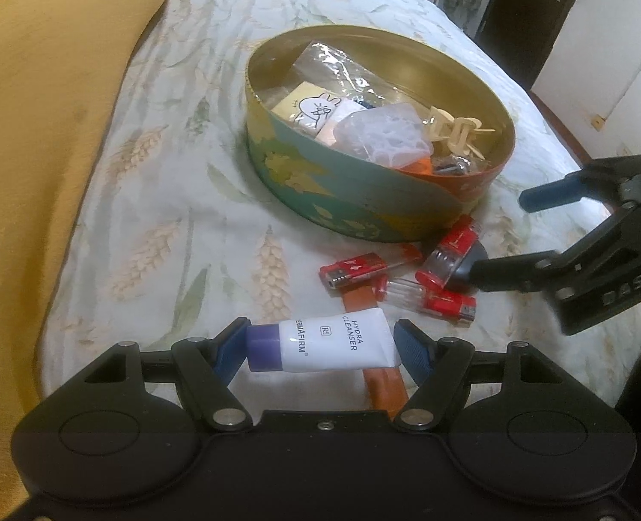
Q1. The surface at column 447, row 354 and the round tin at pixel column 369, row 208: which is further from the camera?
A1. My answer is the round tin at pixel column 369, row 208.

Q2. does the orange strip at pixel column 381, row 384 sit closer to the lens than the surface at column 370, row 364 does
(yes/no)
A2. no

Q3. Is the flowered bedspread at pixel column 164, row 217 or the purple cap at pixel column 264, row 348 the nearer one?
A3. Closer: the purple cap

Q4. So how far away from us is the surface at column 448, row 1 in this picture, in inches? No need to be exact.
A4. 78 in from the camera.

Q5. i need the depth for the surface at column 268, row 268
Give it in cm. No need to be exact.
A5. It's 24 cm away.

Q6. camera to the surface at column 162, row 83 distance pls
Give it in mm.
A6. Looks like 314 mm.

